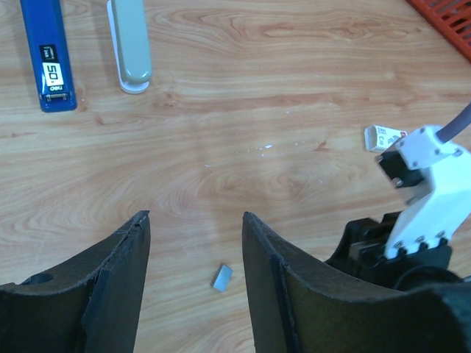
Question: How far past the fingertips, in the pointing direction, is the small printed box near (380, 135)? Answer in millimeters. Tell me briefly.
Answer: About 214 mm along the axis.

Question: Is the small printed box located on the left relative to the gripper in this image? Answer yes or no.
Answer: No.

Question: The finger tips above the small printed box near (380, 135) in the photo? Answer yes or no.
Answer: No.

